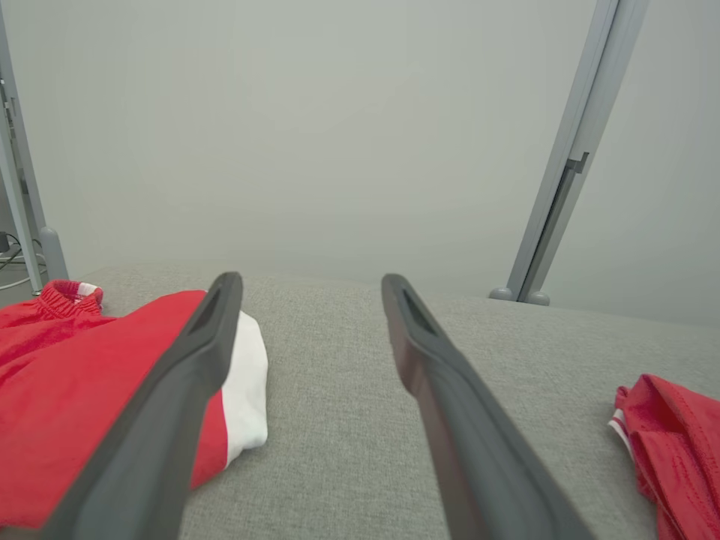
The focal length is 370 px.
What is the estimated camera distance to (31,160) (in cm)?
66.8

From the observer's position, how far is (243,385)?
227mm

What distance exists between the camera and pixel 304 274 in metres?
0.747

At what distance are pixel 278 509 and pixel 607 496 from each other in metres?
0.185

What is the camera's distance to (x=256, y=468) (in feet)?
0.677

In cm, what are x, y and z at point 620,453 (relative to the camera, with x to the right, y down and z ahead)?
(16.5, 11.7, 24.8)

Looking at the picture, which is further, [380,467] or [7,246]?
[7,246]

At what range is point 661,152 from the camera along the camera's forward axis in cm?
61.7

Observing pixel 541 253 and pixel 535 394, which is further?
pixel 541 253

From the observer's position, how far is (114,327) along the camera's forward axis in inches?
9.97

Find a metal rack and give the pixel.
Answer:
(4, 134)

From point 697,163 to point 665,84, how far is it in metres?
0.145

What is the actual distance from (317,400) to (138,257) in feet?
2.229

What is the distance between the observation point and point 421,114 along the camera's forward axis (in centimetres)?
60.5

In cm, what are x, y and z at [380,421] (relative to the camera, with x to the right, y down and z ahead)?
(1.3, 10.0, 24.7)

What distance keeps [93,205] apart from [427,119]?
26.62 inches

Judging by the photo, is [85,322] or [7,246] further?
[7,246]

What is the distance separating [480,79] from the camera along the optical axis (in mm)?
580
